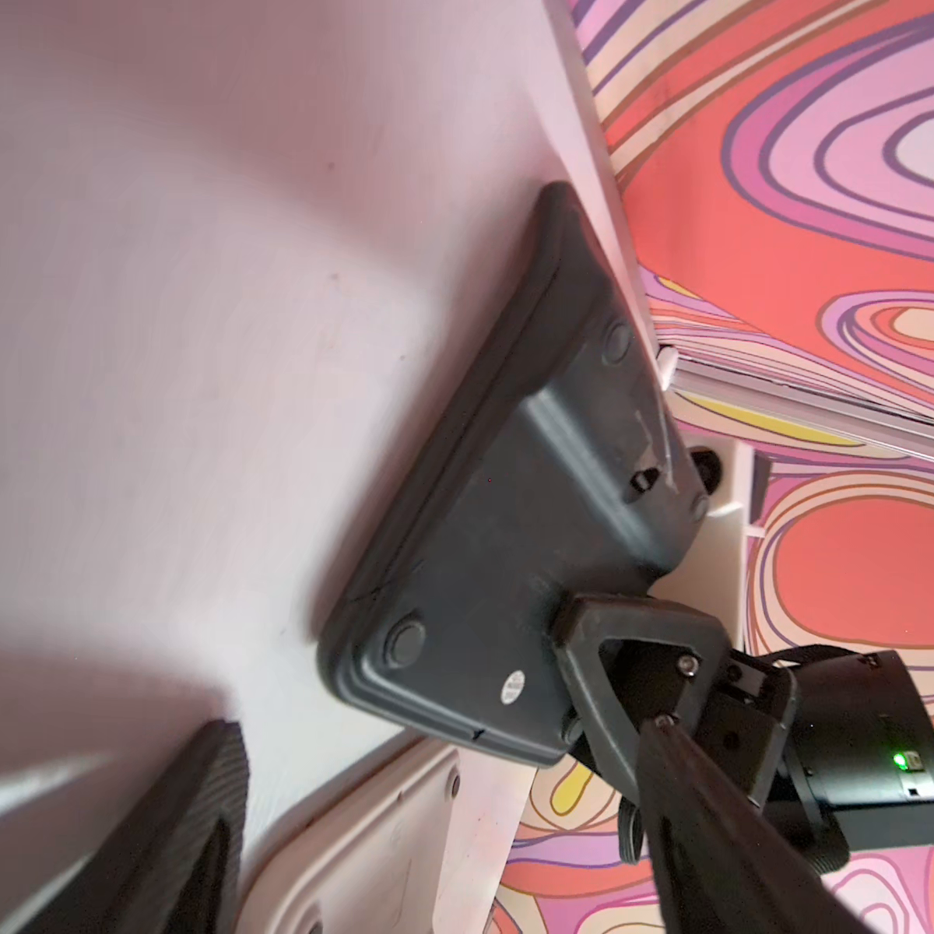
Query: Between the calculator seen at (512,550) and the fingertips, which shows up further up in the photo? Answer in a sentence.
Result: In the photo, the calculator seen at (512,550) appears further up.
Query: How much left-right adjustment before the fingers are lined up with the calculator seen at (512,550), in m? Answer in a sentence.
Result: Measured sideways from the fingers, the position of the calculator seen at (512,550) is 0.012 m right.
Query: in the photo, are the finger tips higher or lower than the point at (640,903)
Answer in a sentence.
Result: The finger tips are higher in the photo.
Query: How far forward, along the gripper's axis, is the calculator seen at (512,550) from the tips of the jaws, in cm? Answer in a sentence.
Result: Along where the gripper points, the separation between its tips and the calculator seen at (512,550) is 5.5 cm.
